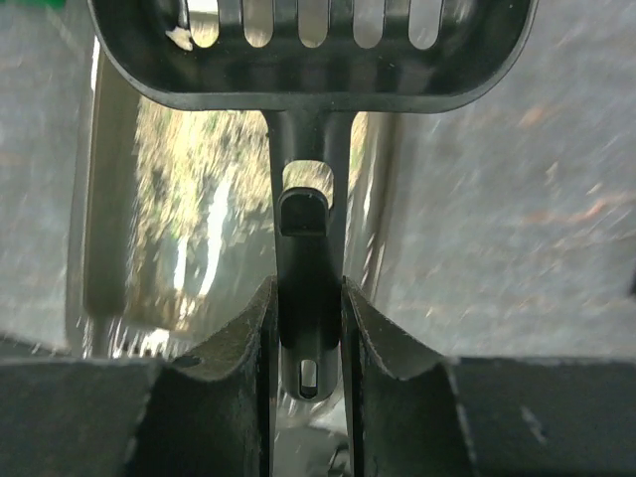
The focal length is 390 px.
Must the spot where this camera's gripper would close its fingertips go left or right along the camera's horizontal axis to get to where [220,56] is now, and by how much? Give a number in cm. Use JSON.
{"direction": "left", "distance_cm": 2.6}

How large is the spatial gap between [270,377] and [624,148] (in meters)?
0.438

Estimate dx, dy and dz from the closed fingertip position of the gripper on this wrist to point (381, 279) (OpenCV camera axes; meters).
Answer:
(0.068, 0.023, 0.246)

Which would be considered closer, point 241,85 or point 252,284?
point 241,85

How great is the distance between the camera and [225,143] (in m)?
0.378

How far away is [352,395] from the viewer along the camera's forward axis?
103 mm

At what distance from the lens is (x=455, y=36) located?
0.108 metres

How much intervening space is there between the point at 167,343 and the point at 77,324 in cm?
9.9

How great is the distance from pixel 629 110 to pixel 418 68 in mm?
392

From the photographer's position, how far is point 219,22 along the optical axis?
11.1 centimetres

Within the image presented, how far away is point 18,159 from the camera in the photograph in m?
0.391

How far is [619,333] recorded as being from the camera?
396 millimetres

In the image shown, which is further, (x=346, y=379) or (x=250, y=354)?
(x=346, y=379)

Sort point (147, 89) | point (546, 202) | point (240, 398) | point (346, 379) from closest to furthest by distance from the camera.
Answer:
1. point (240, 398)
2. point (147, 89)
3. point (346, 379)
4. point (546, 202)

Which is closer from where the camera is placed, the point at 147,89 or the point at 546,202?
the point at 147,89

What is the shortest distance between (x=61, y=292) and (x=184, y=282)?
0.133 m

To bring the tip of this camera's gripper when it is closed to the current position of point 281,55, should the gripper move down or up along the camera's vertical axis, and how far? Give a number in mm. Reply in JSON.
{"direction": "up", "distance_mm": 71}

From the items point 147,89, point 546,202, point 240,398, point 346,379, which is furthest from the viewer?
point 546,202

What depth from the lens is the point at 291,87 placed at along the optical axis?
0.100m

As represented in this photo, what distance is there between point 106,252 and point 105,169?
0.278ft

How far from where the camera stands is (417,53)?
11.1 cm

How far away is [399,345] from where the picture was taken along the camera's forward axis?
0.085 metres

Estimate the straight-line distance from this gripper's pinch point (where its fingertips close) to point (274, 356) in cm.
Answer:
4.0

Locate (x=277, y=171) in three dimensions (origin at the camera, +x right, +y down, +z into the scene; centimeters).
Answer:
(-1.1, -1.9, 11.1)

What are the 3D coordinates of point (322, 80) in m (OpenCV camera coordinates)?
(0.002, -0.042, 0.103)

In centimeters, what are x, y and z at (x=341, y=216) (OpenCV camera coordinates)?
(0.8, -0.7, 11.7)

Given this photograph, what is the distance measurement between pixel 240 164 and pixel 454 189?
21.3cm
